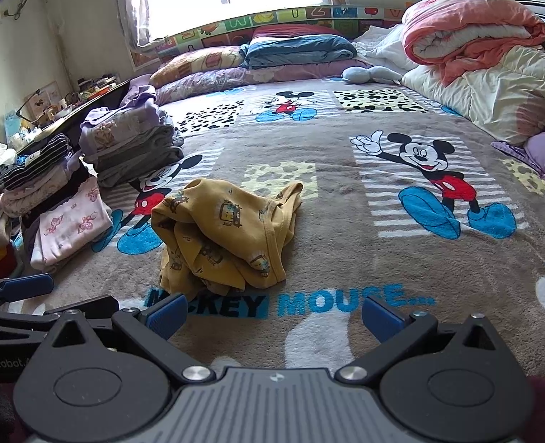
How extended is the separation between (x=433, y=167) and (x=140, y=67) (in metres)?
2.036

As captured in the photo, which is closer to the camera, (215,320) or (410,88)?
(215,320)

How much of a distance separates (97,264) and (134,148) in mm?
335

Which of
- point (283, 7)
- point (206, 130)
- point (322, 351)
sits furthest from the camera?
point (283, 7)

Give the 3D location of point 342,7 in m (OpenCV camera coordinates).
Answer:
(0.437, -1.364, 1.247)

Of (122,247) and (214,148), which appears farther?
(214,148)

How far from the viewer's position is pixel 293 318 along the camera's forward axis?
0.282 meters

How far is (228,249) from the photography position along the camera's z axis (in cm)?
30.3

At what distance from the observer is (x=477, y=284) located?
0.252m

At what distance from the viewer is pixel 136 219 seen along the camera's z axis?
476 mm

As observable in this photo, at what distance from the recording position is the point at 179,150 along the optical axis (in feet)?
2.136

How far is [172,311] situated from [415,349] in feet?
0.344

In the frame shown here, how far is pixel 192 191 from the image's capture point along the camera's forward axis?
0.978 ft

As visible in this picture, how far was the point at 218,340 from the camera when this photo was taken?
0.902 ft

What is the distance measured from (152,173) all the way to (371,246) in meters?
0.546

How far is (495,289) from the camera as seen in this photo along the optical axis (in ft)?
0.786

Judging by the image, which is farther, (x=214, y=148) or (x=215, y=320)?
(x=214, y=148)

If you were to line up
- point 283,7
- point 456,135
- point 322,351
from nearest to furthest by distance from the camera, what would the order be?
1. point 322,351
2. point 456,135
3. point 283,7

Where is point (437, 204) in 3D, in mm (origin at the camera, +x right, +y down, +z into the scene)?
(265, -29, 371)

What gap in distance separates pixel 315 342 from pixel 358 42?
1.508 meters

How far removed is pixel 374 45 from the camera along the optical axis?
1.178m

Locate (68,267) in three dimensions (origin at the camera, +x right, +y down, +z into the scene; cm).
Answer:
(-39.9, 8.6, 40.6)

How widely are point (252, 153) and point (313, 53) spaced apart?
916 mm
